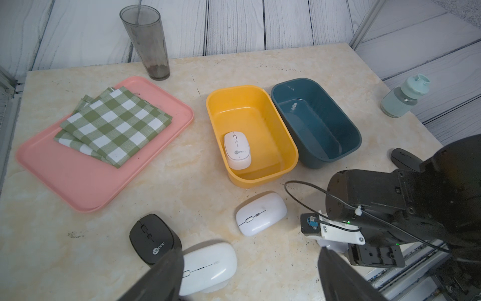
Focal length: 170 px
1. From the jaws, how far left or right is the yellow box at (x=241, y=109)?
0.4 inches to the left
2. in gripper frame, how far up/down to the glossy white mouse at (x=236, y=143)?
2.3 inches down
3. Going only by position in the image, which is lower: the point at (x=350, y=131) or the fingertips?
the fingertips
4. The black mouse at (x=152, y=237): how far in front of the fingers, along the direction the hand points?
5.3 inches
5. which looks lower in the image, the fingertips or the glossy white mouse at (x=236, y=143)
the fingertips
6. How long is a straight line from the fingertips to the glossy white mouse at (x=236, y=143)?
11.8 inches
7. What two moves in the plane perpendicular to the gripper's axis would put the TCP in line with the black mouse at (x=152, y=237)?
6.2 inches to the left and 6.0 inches down
